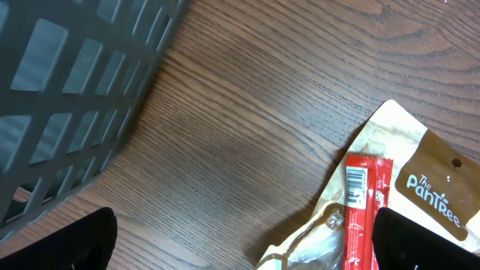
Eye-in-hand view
- Should the gripper move to the right or to the left in order to pull away from the packet at (433, 193)?
= left
- Move the red stick pack at (369, 169), not the camera: which way, horizontally, gets it centred in the image?
= left
